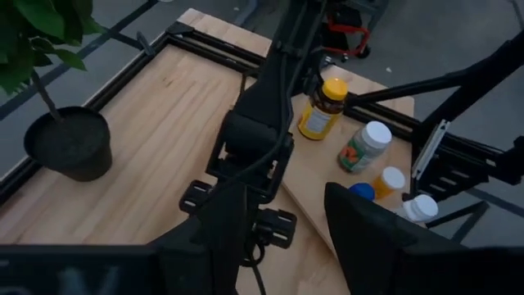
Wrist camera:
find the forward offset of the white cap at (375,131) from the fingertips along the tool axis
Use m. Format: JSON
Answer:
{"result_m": 0.366}
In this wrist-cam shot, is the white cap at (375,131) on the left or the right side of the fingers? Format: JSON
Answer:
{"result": "right"}
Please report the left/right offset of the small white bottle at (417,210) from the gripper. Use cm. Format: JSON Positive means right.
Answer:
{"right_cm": 25.4}
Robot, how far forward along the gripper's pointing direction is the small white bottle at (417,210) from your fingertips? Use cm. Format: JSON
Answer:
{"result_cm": 29.5}
